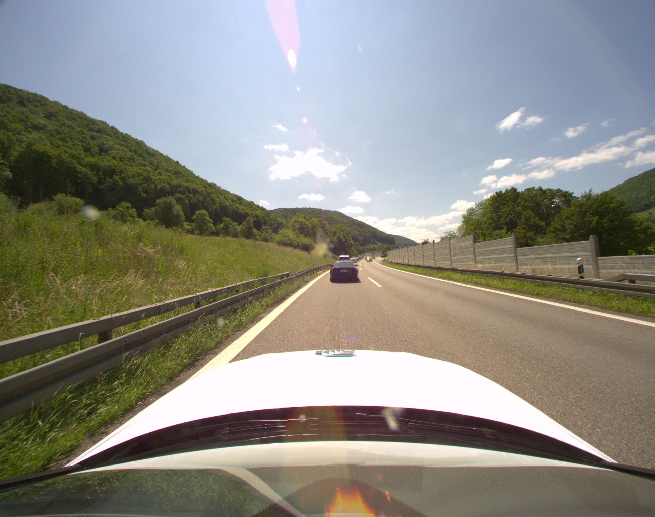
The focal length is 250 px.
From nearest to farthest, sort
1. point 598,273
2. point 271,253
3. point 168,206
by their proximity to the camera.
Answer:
point 598,273
point 271,253
point 168,206

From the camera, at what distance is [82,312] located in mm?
3210

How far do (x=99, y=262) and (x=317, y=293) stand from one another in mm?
7148

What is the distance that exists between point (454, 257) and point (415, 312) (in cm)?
1606

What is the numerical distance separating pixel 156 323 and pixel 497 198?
215 feet

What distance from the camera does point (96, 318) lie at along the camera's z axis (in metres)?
2.99

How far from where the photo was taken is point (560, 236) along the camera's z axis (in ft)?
112

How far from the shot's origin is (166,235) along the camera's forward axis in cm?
1405

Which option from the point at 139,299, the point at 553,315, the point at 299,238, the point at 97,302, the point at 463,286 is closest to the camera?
the point at 97,302

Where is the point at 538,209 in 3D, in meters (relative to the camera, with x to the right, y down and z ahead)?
(40.44, -9.23, 48.00)

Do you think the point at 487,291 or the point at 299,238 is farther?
the point at 299,238

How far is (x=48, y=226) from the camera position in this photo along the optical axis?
7709 mm

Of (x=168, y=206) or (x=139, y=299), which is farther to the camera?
(x=168, y=206)

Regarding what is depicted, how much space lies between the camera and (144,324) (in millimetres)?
4080

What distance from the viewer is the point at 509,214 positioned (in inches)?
1938

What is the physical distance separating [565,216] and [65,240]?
4919cm

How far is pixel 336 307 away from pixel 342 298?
1.79m

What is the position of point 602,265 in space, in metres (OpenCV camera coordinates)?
(9.94, 0.29, 9.03)

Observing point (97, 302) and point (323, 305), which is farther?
point (323, 305)

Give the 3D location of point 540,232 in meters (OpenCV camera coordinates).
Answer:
(33.87, -3.87, 39.84)

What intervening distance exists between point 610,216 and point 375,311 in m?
42.1

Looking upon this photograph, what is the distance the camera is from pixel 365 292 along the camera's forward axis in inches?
426

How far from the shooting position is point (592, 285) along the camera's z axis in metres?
7.32
